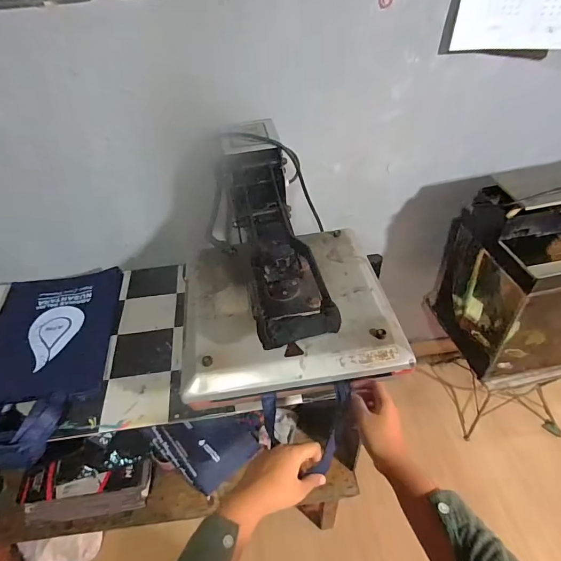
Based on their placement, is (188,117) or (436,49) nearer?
(436,49)

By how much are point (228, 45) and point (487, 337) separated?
1.04 m

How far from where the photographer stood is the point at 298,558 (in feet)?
4.03

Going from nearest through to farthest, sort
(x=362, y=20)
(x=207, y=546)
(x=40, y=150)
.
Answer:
(x=207, y=546) → (x=362, y=20) → (x=40, y=150)

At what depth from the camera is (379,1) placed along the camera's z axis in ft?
2.87

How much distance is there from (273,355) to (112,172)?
2.652ft

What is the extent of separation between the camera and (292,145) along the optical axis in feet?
3.63

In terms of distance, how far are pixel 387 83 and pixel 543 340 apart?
2.880 feet

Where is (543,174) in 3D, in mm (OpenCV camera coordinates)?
(864, -343, 1299)

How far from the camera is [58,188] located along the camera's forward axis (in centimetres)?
110.7

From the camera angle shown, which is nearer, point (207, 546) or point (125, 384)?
point (207, 546)

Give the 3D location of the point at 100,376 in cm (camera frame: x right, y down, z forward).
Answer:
(-40.7, 22.0, 84.2)

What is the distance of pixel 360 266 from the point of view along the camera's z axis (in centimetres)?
77.7

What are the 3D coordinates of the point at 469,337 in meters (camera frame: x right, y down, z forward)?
(0.574, 0.177, 1.167)

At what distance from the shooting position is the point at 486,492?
141.3 centimetres

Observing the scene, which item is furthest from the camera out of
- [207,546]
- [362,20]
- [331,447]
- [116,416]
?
[362,20]

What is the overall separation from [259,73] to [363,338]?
747mm

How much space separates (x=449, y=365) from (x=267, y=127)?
129.2 centimetres

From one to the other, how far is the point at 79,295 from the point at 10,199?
36.2 centimetres

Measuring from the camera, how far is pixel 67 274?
120.7 cm

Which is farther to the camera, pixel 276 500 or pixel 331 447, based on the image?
pixel 331 447

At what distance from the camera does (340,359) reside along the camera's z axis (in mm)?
617

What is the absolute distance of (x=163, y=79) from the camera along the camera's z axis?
995mm
